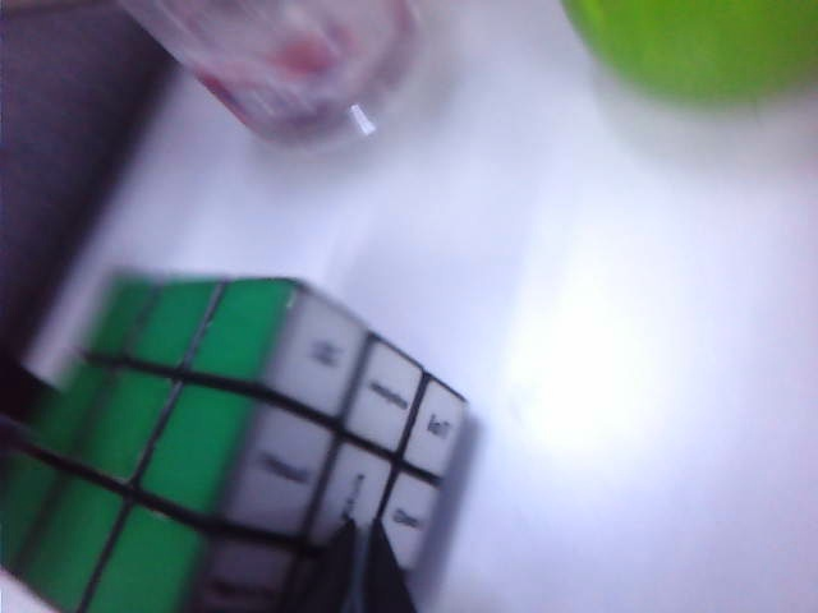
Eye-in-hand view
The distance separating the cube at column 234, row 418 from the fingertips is 3.0 centimetres.
